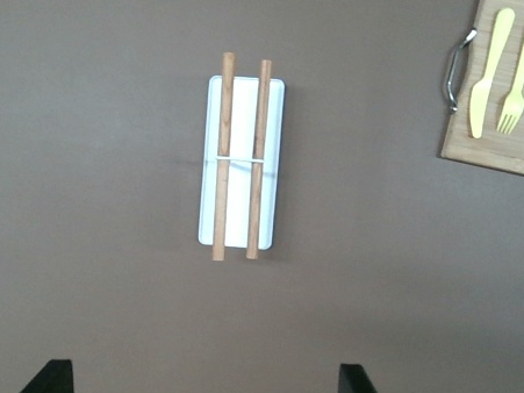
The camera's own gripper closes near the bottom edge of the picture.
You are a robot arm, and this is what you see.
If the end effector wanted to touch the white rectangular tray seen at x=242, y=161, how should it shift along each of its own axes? Right by 1.9 cm / up by 9.9 cm / forward by 40.6 cm
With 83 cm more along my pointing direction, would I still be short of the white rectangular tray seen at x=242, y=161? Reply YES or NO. NO
